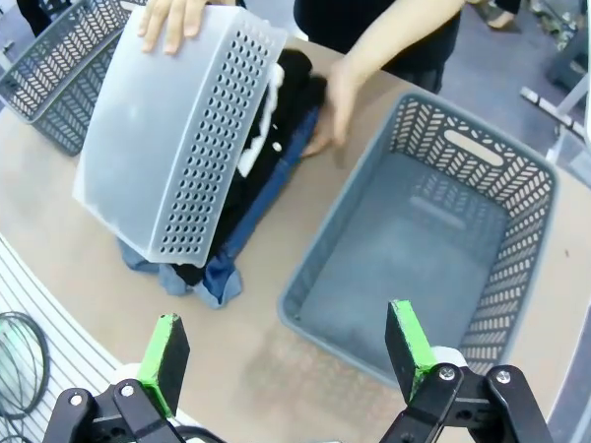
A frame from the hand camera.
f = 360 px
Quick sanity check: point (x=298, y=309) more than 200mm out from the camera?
yes
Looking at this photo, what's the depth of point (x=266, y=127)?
about 406mm
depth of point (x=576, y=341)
about 385mm
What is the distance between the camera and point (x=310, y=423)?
about 383mm
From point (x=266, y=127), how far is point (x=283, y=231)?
about 139mm
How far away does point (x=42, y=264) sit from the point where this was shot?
about 471mm
